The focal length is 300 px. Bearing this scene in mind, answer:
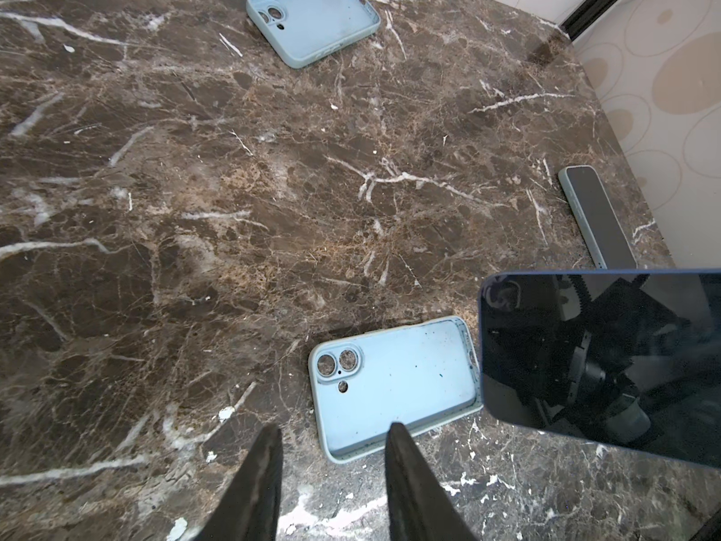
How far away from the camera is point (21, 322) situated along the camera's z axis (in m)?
0.149

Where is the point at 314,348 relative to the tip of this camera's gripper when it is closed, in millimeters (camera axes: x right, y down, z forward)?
(-24, 1, 122)

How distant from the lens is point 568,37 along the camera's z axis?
1.966ft

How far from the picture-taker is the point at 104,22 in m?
0.214

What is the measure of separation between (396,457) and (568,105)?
0.613m

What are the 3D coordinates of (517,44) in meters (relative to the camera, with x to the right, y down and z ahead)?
(0.242, -0.332, 0.501)

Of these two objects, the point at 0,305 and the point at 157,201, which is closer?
the point at 0,305

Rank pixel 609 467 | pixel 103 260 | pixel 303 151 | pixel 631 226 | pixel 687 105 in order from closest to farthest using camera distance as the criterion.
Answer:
pixel 103 260 → pixel 303 151 → pixel 609 467 → pixel 631 226 → pixel 687 105

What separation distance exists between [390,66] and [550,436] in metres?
0.393

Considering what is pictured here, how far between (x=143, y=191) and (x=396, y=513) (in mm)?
225

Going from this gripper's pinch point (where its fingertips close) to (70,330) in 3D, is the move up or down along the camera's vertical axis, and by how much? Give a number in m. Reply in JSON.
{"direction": "up", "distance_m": 0.019}

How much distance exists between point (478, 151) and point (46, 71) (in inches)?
15.81

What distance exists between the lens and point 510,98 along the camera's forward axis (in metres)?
0.445

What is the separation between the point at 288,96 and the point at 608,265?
16.63 inches

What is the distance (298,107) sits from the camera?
0.275 meters

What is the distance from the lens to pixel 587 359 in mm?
143

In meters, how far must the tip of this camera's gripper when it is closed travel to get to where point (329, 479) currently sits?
0.135

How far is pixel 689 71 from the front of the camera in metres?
0.538

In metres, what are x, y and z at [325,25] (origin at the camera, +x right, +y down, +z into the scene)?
(-0.039, -0.243, 0.318)

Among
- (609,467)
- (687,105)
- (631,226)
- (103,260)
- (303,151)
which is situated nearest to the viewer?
(103,260)

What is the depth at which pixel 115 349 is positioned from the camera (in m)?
0.165

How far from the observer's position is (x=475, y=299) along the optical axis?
307 mm

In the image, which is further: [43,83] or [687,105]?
[687,105]

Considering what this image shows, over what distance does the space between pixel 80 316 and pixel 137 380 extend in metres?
0.048

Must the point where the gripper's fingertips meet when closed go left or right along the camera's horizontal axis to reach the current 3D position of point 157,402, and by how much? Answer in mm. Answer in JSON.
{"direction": "left", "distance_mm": 111}

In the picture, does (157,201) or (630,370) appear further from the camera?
(157,201)

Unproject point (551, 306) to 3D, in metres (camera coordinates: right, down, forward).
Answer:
(0.086, 0.015, 0.147)
